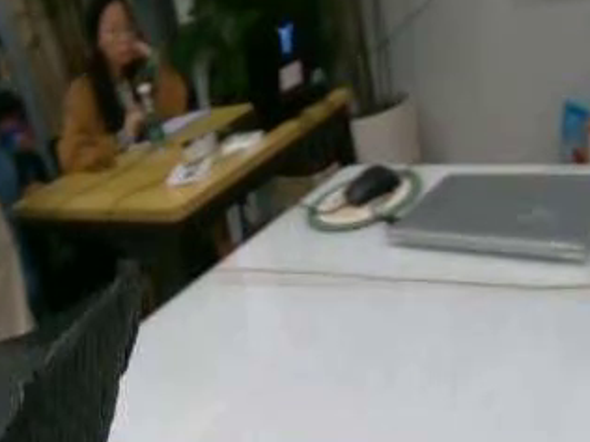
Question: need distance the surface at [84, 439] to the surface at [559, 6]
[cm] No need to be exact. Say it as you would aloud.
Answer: two hundred seventy-four centimetres

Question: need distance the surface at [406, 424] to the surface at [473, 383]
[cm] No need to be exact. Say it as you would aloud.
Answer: eight centimetres

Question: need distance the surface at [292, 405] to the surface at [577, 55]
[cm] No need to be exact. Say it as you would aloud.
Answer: two hundred twenty-seven centimetres

